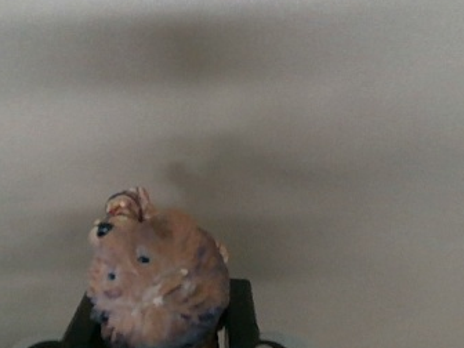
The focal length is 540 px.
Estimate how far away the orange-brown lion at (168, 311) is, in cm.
12.6
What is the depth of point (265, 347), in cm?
11.8
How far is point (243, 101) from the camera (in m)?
0.220
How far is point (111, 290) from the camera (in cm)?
11.9
